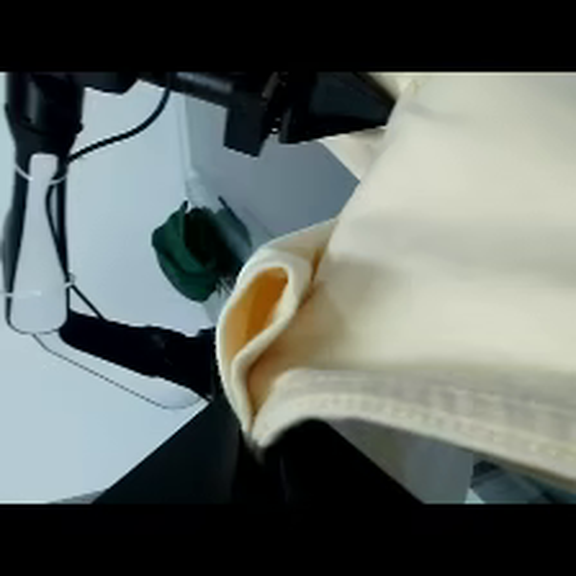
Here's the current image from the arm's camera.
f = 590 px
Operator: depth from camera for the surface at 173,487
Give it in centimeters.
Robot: 10.5 cm
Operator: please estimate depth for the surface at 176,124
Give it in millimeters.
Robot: 1122 mm
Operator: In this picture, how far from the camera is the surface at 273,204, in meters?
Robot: 0.744 m
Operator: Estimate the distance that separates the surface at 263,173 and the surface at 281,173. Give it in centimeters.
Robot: 6.7 cm
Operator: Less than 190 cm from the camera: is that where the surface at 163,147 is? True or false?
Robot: true
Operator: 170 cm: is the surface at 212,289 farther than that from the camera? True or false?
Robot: false
